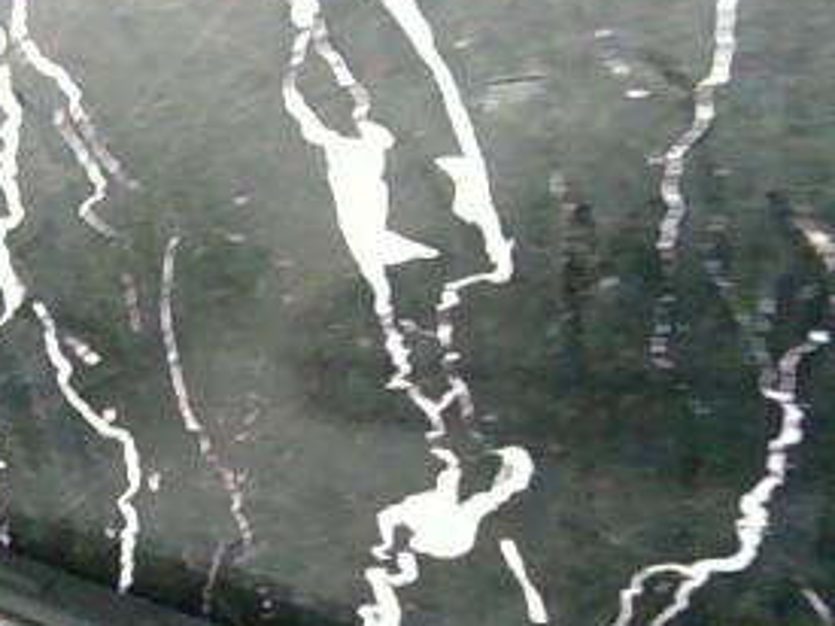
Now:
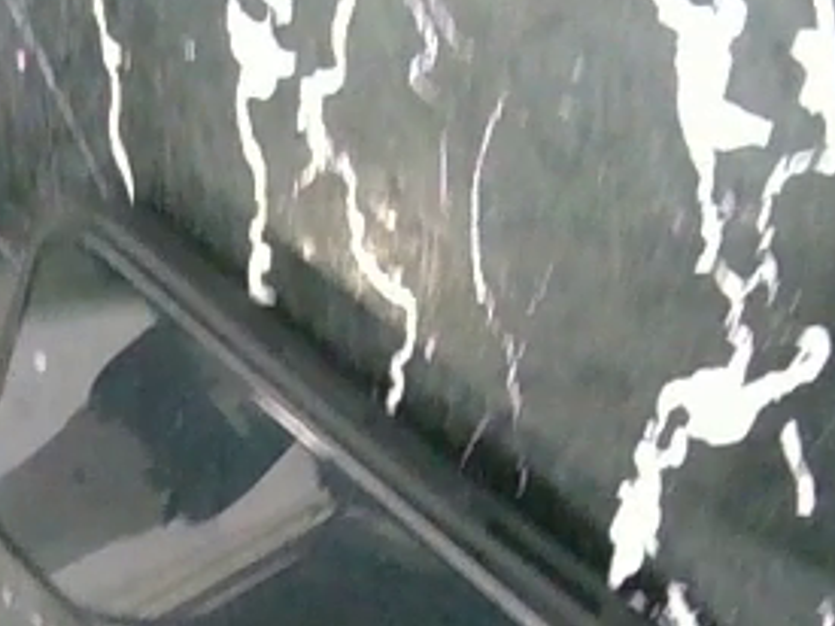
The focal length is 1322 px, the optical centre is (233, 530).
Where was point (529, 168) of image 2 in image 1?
[214, 298]
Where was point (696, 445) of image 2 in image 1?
[425, 560]
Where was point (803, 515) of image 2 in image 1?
[537, 625]
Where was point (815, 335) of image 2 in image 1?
[514, 452]
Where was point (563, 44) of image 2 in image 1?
[222, 172]
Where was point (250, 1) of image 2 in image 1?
out of view
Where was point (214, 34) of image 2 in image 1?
out of view
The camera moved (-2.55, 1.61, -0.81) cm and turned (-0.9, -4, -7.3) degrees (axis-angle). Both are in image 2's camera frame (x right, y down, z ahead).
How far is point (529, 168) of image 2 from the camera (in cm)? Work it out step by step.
In image 1: (214, 298)
Lens distortion: small
With the camera's turn undone = (214, 298) rotated by (0.9, 4, 7.3) degrees = (337, 281)
Disparity in x = 337 - 529 = -192 px
Pixels from centre = 337 - 233 = 104 px
Depth = (focal length * move right - pixels from centre * move ahead) / disparity = (1322 * (-2.55) - 104 * (-0.81)) / (-192) = (-3371.1 - (-84.24)) / (-192) = -3286.86 / (-192) = 17.1 cm
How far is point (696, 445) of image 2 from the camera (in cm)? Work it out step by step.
In image 1: (425, 560)
Lens distortion: small
With the camera's turn undone = (425, 560) rotated by (0.9, 4, 7.3) degrees = (516, 570)
Disparity in x = 516 - 696 = -180 px
Pixels from centre = 516 - 233 = 283 px
Depth = (focal length * move right - pixels from centre * move ahead) / disparity = (1322 * (-2.55) - 283 * (-0.81)) / (-180) = (-3371.1 - (-229.23)) / (-180) = -3141.87 / (-180) = 17.5 cm
